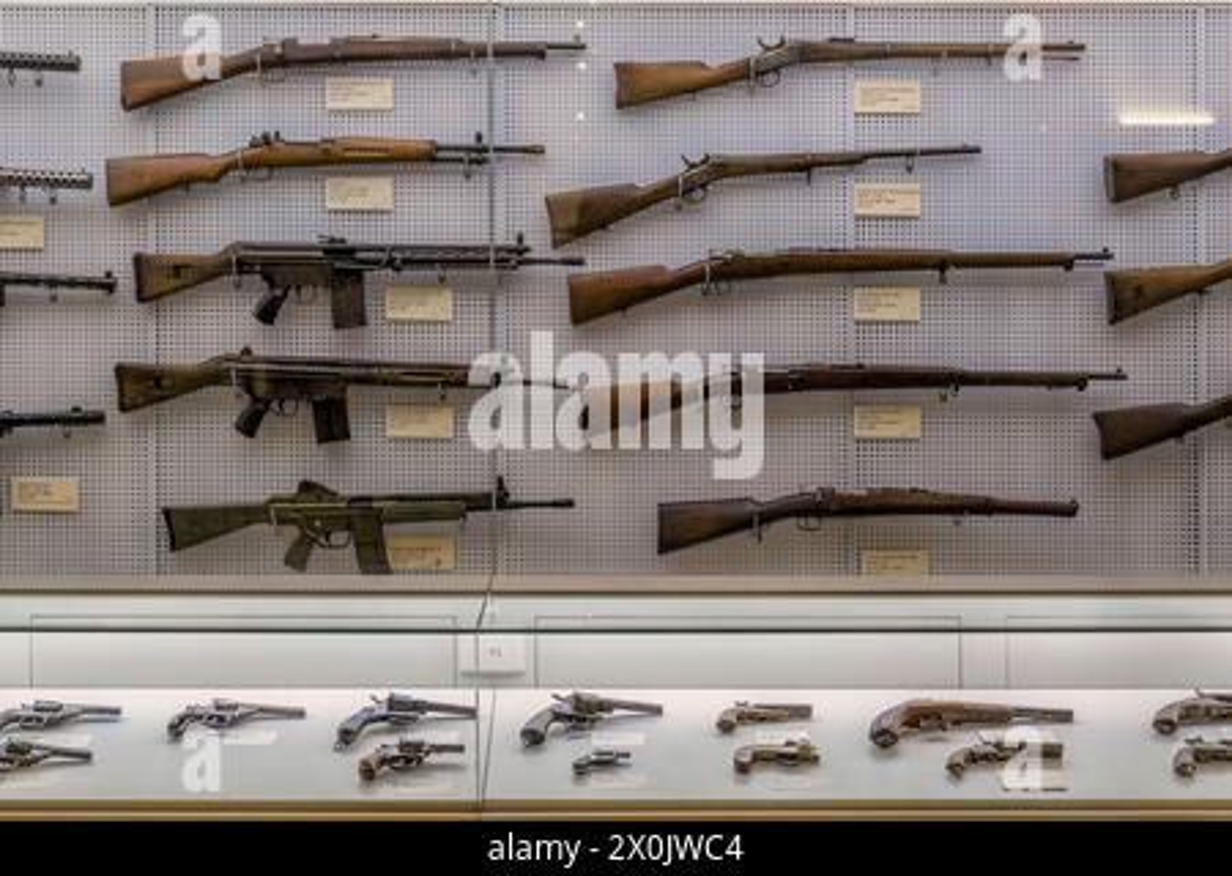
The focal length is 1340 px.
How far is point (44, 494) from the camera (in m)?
4.367
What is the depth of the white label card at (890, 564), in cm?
435.2
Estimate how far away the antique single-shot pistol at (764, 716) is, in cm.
271.5
